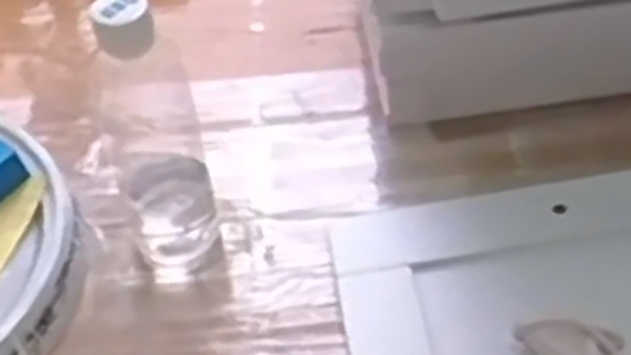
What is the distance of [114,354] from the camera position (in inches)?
25.95

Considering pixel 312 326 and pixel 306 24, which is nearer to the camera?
pixel 312 326

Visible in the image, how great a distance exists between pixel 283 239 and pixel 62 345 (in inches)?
5.94

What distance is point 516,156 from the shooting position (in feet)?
2.43

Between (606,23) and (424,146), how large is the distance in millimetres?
146

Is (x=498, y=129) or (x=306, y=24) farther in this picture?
(x=306, y=24)

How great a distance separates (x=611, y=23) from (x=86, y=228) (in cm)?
37.1

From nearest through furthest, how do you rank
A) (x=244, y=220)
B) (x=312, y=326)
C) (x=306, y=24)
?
(x=312, y=326)
(x=244, y=220)
(x=306, y=24)

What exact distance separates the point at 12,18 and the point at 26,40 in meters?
0.04

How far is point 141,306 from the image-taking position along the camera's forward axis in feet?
2.24

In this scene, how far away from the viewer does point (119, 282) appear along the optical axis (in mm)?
695

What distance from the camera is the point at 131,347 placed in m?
0.66

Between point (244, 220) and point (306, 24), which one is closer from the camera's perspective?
point (244, 220)

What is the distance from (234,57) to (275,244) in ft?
0.74

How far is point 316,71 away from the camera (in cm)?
82.0

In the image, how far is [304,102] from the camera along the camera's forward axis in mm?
798

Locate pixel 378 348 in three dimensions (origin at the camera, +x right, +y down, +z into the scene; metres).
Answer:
(0.036, 0.099, 0.629)

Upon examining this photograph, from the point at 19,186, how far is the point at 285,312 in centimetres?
20.3

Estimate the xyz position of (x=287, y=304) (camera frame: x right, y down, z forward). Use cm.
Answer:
(-1.7, 7.7, 66.7)

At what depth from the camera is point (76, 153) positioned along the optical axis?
783mm

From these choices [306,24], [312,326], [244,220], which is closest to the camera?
[312,326]

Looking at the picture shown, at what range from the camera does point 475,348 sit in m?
0.62

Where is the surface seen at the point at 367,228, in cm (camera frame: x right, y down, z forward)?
(3.3, 3.3, 69.4)
